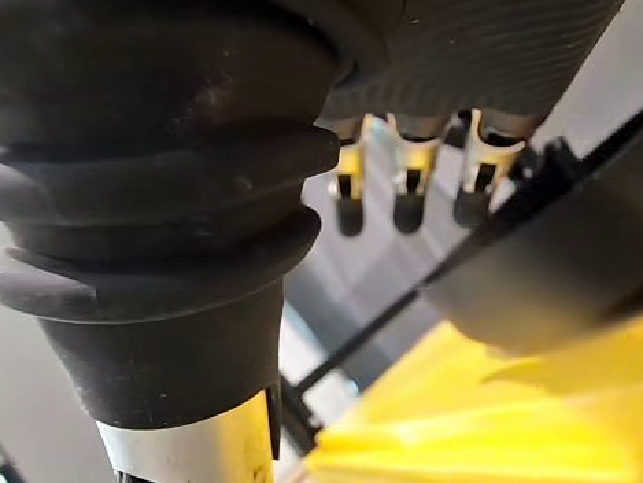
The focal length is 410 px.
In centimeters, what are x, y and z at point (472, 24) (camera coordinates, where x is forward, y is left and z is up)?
(7.6, -2.7, 3.8)

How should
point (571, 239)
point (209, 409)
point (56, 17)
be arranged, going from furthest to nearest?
1. point (571, 239)
2. point (209, 409)
3. point (56, 17)

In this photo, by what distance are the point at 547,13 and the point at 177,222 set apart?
0.236 ft

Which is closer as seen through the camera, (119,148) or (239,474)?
(119,148)

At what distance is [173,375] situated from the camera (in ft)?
0.222

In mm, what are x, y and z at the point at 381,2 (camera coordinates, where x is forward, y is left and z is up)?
(66, -9, 36)

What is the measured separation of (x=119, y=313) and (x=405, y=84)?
0.072 meters

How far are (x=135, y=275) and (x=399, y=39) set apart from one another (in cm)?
6.0

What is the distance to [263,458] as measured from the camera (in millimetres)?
81

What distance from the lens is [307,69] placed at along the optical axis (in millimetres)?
64

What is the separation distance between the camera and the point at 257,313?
71 mm

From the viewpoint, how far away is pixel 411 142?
0.463 feet

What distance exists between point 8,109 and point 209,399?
0.049 meters

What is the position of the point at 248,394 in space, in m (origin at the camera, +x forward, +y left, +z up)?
(0.075, 0.013, -0.028)

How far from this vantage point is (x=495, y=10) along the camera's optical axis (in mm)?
73

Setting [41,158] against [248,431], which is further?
[248,431]

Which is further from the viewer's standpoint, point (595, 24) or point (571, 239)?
point (571, 239)

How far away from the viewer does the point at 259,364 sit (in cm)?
7.5

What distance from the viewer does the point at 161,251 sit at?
6.1 centimetres

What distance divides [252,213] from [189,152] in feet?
0.041

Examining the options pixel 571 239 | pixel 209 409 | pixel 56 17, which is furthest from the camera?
pixel 571 239

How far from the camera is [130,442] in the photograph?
0.234ft

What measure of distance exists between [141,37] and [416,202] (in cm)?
13.8
